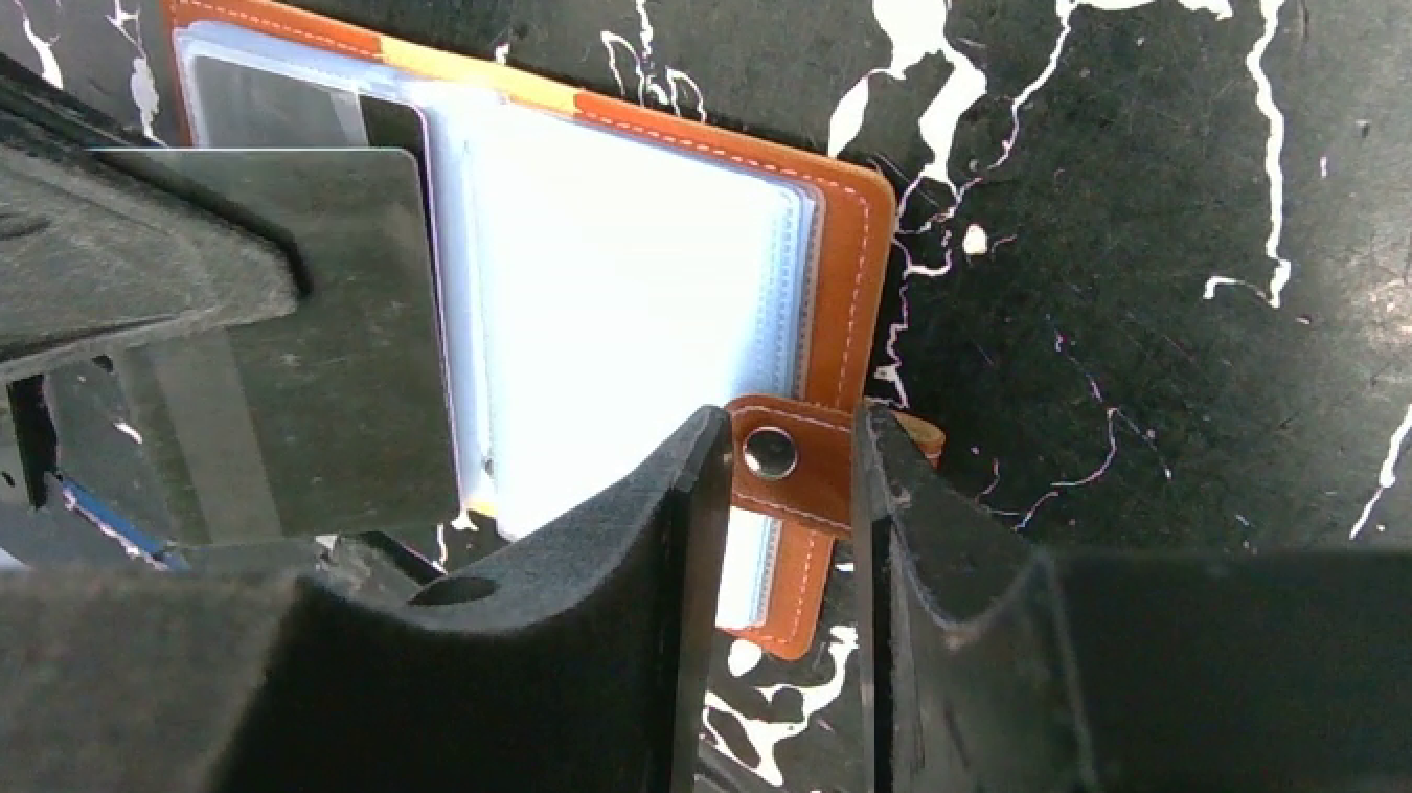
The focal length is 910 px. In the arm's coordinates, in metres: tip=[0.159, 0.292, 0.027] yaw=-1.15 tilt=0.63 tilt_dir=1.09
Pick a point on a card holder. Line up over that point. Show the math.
Card holder: pixel (823, 199)
Spot straight below the gripper: (786, 426)
Error right in the image ≈ 0.003 m
Error up in the image ≈ 0.037 m
Image right, in the arm's axes = (cos(yaw), sin(yaw)) = (cos(-1.15), sin(-1.15)) = (0.408, -0.913)
Image up, in the arm's axes = (-sin(yaw), cos(yaw)) = (0.913, 0.408)
Move = error right × image right + error up × image up = 0.003 × (0.408, -0.913) + 0.037 × (0.913, 0.408) = (0.035, 0.012) m
Goal = tip + move = (0.159, 0.292) + (0.035, 0.012) = (0.194, 0.304) m
Length of the move = √(0.035² + 0.012²) = 0.037 m
Lined up already (within 0.02 m)? 0.037 ≥ 0.02, so no
